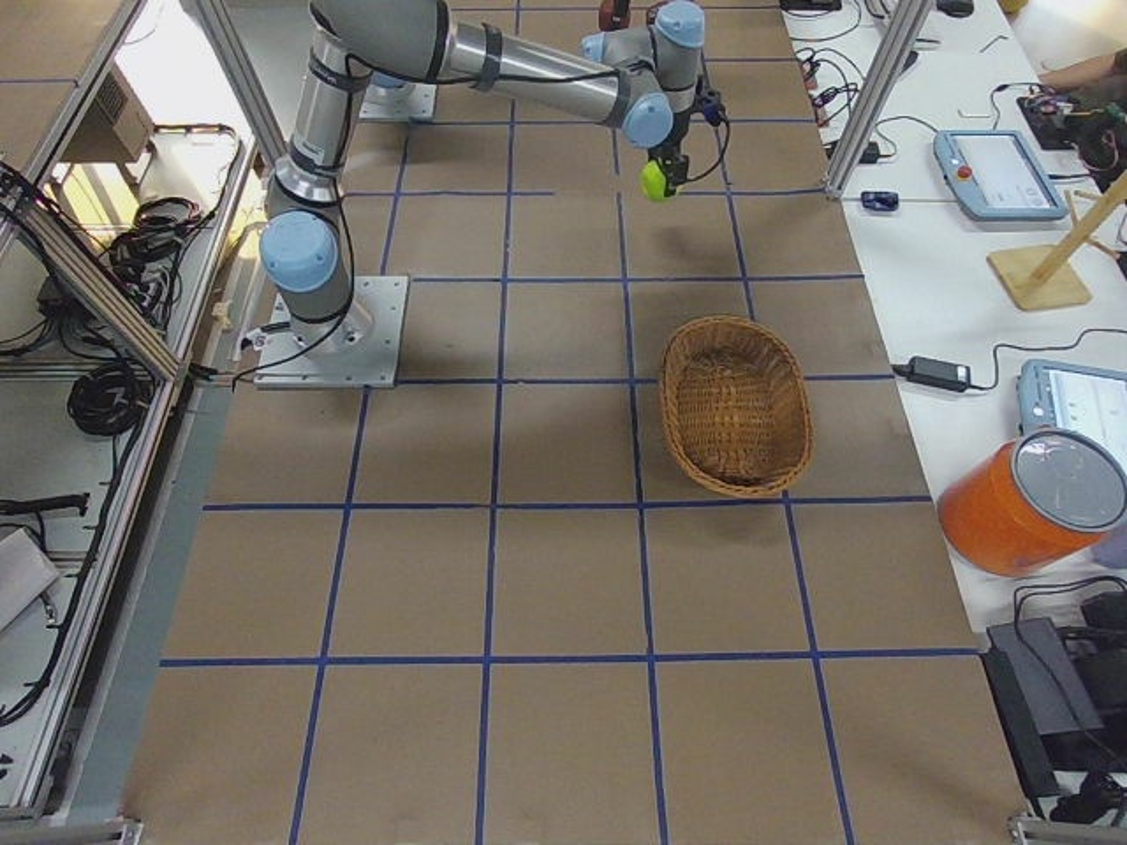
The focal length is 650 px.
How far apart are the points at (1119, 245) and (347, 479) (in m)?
1.706
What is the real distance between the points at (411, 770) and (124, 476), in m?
1.414
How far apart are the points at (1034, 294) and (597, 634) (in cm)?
116.9
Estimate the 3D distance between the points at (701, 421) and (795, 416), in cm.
15.3
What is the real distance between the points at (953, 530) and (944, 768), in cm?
37.3
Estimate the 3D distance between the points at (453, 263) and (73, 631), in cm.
134.7
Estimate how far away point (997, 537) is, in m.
0.989
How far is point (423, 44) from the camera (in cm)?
77.5
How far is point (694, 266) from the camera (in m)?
1.316
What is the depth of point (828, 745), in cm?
88.7
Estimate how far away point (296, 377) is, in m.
1.177
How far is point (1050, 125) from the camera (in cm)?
160.3
